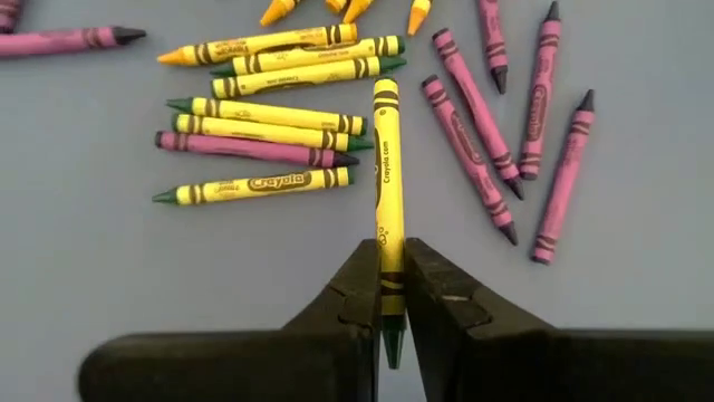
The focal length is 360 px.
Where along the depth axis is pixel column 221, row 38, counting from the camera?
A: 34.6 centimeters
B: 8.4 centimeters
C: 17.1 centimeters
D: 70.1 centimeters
C
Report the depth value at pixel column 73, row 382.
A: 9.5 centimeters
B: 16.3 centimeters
B
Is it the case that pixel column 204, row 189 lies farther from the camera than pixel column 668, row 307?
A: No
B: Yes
A
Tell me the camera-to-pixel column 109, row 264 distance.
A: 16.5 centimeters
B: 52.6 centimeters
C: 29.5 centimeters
A
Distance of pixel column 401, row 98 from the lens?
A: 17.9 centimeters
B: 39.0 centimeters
A
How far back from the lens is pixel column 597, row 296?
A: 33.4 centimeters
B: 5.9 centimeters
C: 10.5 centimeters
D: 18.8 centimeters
D
